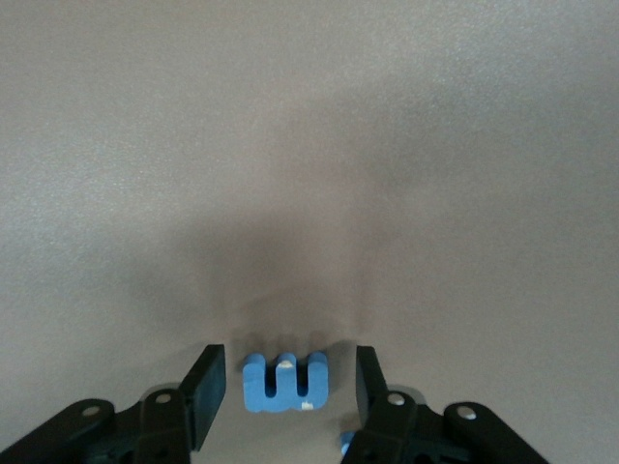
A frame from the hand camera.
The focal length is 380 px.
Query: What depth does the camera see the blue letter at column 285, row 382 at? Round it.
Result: It's about 16cm away.
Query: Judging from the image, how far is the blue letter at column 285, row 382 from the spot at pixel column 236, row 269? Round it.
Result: About 5cm apart.
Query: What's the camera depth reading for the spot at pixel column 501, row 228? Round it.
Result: The camera is 16cm from the spot at pixel column 501, row 228.
